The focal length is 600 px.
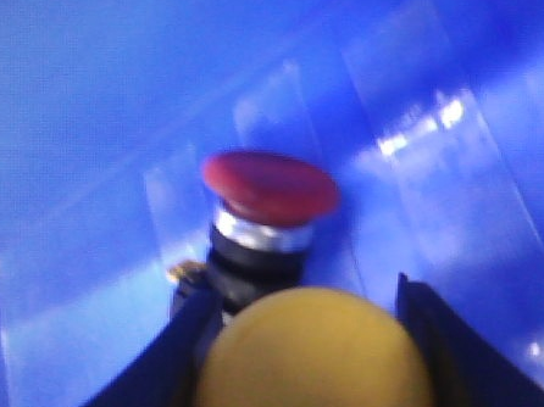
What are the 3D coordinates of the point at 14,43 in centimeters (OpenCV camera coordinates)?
(-6.8, -4.2, 16.1)

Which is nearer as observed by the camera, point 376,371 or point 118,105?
point 376,371

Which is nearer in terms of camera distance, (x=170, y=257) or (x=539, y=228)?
(x=539, y=228)

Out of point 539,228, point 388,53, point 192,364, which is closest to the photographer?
point 192,364

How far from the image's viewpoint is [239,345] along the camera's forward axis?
0.09 meters

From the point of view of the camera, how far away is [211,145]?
0.22 m

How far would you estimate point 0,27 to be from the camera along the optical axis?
0.15 meters

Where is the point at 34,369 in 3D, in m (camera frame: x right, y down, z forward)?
(-0.115, 0.080, 0.306)

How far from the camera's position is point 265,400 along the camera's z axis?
8.8cm

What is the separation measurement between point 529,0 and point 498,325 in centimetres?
8.1

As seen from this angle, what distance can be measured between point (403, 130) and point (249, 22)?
0.185 feet

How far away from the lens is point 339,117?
0.599ft

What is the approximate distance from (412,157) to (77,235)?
0.17 metres

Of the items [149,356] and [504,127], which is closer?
[149,356]

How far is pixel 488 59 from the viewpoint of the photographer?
151 mm

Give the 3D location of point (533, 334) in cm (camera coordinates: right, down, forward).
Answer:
(6.2, 3.1, 14.4)

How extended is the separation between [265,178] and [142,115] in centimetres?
7.7

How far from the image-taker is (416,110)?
165 mm

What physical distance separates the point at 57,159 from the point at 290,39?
10.6 centimetres

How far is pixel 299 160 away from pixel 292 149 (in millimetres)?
21

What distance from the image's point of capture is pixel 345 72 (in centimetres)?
18.1

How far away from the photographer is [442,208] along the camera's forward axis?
0.16 metres

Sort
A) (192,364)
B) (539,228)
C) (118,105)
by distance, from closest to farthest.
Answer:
(192,364), (539,228), (118,105)
